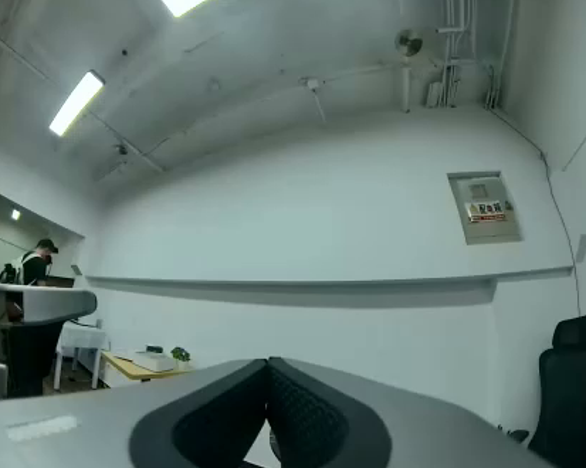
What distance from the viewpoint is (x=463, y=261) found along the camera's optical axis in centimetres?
110.0

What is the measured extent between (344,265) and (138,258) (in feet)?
7.407

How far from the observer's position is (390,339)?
1186 mm

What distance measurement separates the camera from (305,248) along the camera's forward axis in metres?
1.468

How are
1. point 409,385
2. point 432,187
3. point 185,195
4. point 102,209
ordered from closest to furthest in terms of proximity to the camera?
point 409,385, point 432,187, point 185,195, point 102,209

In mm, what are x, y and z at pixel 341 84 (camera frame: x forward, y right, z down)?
(1668, 437, -1283)

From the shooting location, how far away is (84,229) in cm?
269.0

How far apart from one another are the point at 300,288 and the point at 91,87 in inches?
100.66

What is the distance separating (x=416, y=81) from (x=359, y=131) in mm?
648

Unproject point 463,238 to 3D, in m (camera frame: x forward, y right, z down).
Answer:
(1.153, 1.036, 0.011)

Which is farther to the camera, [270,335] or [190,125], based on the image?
[190,125]

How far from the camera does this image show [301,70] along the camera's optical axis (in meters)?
1.738

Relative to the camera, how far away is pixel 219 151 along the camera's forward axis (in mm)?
2393

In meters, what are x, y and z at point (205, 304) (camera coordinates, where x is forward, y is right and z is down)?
(1.723, -0.772, 0.619)

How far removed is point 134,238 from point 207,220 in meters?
1.296

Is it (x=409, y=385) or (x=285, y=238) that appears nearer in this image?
(x=409, y=385)

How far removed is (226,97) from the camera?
1977 mm

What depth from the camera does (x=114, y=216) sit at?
112.67 inches

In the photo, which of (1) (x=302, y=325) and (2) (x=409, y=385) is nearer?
(2) (x=409, y=385)

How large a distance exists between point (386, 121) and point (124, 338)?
355.3 cm

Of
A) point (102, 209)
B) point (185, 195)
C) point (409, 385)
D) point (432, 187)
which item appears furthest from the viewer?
point (102, 209)

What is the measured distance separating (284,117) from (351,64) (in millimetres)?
779

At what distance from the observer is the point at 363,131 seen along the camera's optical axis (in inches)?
69.53
